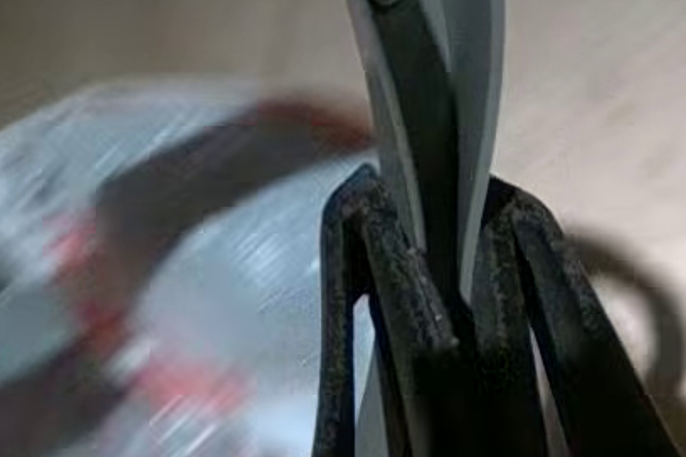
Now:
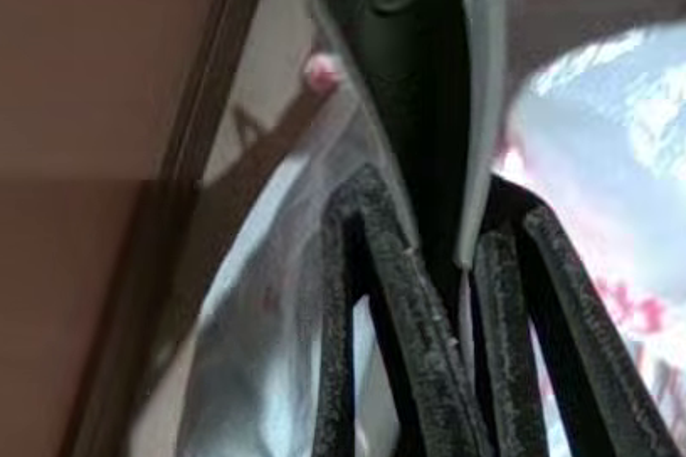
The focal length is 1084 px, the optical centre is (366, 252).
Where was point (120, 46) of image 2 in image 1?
out of view
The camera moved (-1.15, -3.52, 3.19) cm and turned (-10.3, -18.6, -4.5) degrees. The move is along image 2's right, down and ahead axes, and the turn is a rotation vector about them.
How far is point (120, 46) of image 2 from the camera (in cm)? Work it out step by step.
Same point in image 1: out of view, so can't triangulate
Depth ≈ 75.0 cm
